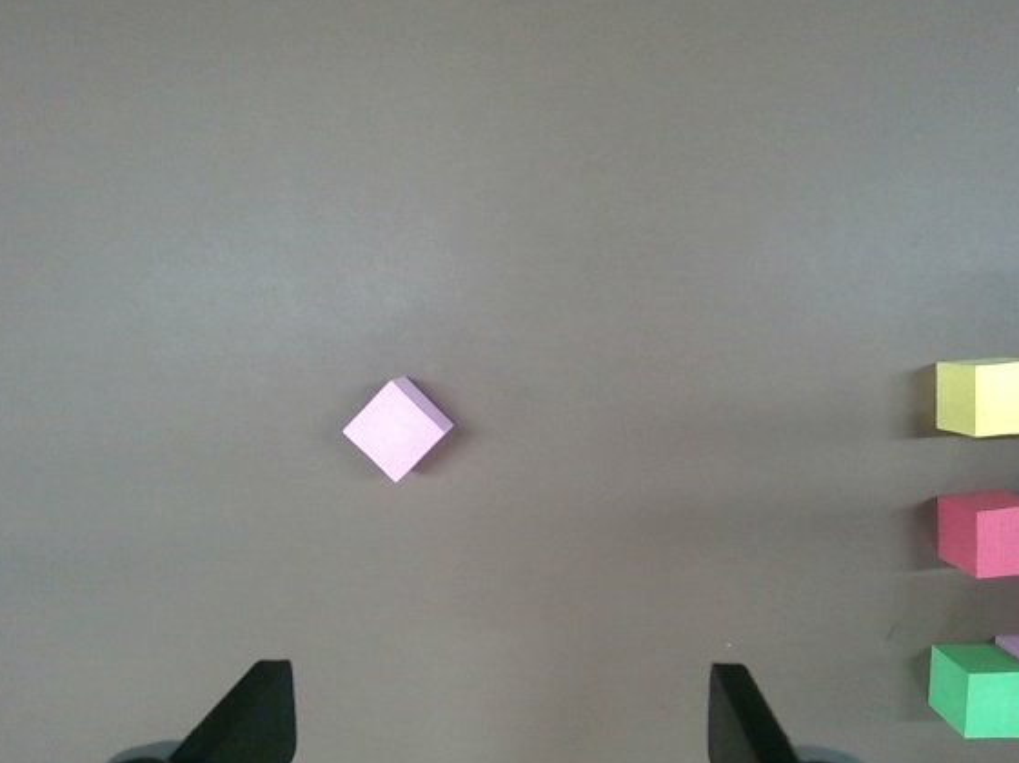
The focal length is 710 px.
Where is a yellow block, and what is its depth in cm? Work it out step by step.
Position in the image: (994, 395)
Edges: (994, 360), (994, 435)
Apparent size = 435 - 360 = 75 px
True size ~ 6.0 cm
Depth = focal length * true size / apparent size = 710 * 6.0 / 75 = 56.8 cm
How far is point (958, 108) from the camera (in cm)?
60.0
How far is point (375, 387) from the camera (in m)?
0.635
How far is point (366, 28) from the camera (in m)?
0.592
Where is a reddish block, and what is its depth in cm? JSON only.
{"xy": [994, 531], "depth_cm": 58.6}
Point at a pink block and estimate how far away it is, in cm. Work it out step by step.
Position in the image: (400, 426)
Edges: (371, 401), (425, 453)
Apparent size = sqrt((425 - 371)**2 + (453 - 401)**2) = 75 px
True size ~ 6.1 cm
Depth = focal length * true size / apparent size = 710 * 6.1 / 75 = 57.7 cm
